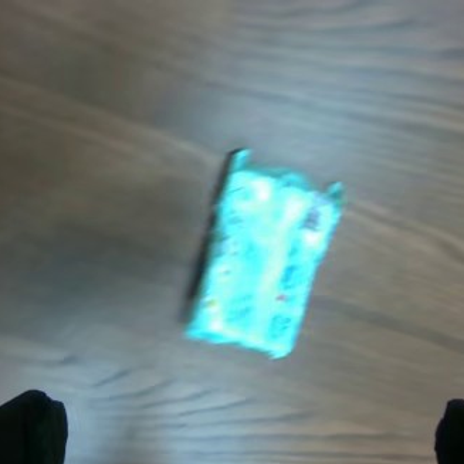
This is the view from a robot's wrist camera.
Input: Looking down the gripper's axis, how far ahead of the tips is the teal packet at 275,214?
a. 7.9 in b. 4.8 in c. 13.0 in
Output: a
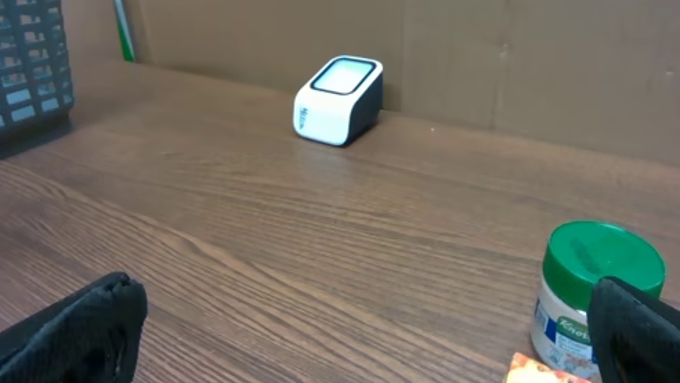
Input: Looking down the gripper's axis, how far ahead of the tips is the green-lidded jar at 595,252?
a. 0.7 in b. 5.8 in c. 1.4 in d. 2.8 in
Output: b
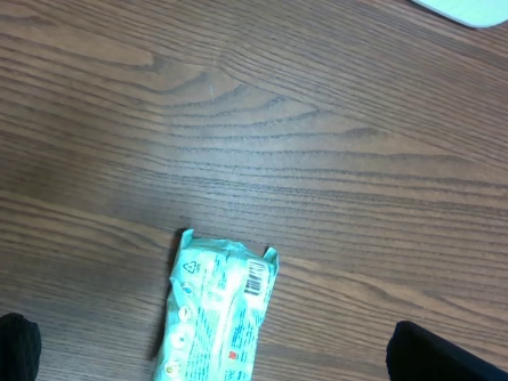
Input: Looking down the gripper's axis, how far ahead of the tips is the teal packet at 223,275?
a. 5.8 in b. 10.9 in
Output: a
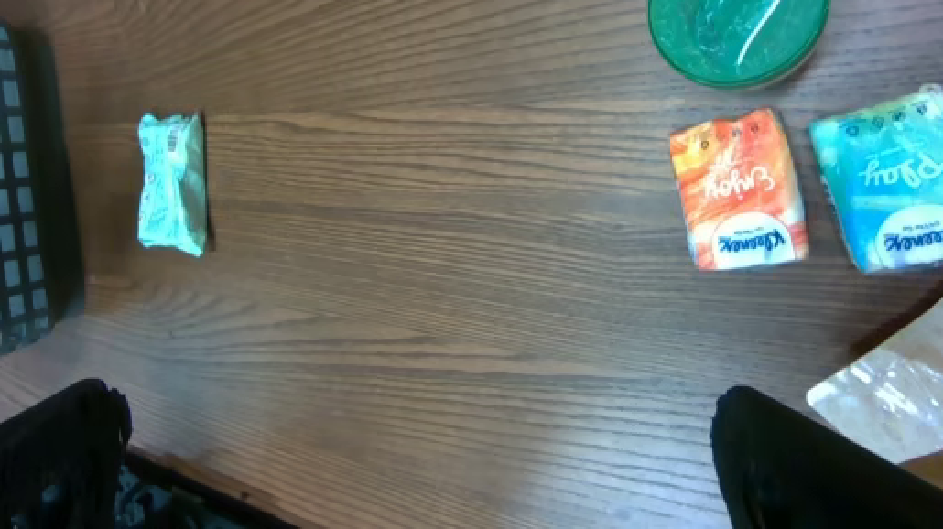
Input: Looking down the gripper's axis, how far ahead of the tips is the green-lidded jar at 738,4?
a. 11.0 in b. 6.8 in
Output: b
